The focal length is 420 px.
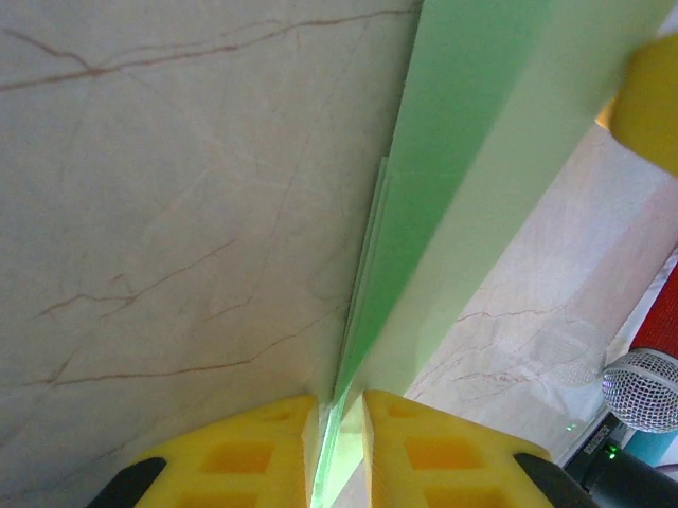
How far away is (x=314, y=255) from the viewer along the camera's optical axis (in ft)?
0.253

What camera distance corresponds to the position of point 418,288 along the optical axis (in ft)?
0.271

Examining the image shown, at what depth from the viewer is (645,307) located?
1.036ft

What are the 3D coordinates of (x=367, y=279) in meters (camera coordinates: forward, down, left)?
(0.084, 0.005, -0.007)

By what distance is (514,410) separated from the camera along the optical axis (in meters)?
0.191

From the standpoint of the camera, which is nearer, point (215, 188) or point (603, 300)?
point (215, 188)

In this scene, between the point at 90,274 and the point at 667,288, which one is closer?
the point at 90,274

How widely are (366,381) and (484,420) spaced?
10.3 centimetres

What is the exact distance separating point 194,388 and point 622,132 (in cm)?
8.1

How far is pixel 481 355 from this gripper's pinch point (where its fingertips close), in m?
0.072

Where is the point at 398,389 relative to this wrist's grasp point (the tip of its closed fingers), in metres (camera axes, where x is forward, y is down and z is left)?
(0.007, -0.003, -0.015)

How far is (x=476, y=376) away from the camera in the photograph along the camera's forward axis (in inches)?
5.81

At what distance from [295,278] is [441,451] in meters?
0.040

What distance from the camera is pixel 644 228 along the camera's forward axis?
231 mm

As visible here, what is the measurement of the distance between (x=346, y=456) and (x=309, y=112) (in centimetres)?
8.1

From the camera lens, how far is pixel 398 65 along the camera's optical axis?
74 mm

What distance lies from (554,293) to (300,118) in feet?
0.486

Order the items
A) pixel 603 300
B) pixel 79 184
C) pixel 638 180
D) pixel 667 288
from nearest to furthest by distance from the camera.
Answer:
pixel 79 184 → pixel 638 180 → pixel 603 300 → pixel 667 288

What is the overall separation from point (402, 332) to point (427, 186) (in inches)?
1.26

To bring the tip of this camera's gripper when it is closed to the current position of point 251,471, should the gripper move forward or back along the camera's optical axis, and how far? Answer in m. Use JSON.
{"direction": "back", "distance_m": 0.026}

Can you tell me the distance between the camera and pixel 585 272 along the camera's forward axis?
18.8 cm

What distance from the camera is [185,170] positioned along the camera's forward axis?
57 millimetres

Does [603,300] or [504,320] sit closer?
[504,320]

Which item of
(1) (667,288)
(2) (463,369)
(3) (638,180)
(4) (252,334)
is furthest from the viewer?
(1) (667,288)

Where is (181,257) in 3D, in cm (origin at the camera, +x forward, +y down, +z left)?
(6.1, 0.0, 2.2)

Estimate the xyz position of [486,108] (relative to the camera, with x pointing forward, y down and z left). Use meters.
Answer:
(0.067, -0.024, -0.025)

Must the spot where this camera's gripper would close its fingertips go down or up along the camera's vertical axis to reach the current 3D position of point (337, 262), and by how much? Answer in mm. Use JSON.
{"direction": "up", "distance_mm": 34}
